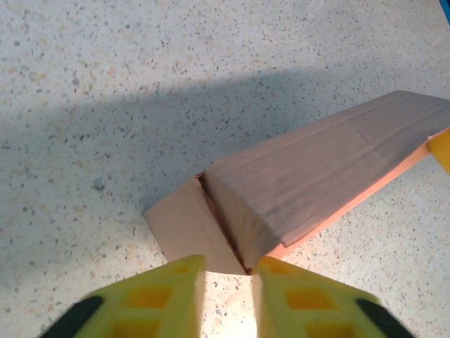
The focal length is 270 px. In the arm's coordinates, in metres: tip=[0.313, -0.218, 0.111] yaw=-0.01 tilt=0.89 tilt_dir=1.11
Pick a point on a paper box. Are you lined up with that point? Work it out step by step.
Paper box: pixel (268, 196)
Going straight down, the gripper lands at: (157, 262)
Error right in the image ≈ 0.011 m
Error up in the image ≈ 0.024 m
Image right, in the arm's axes = (cos(yaw), sin(yaw)) = (cos(-0.01), sin(-0.01)) = (1.000, -0.010)
Image up, in the arm's axes = (-sin(yaw), cos(yaw)) = (0.010, 1.000)
Move = error right × image right + error up × image up = 0.011 × (1.000, -0.010) + 0.024 × (0.010, 1.000) = (0.011, 0.024) m
Goal = tip + move = (0.313, -0.218) + (0.011, 0.024) = (0.324, -0.194) m
Distance to move = √(0.011² + 0.024²) = 0.026 m
Lined up (within 0.02 m)? 0.026 ≥ 0.02, so no
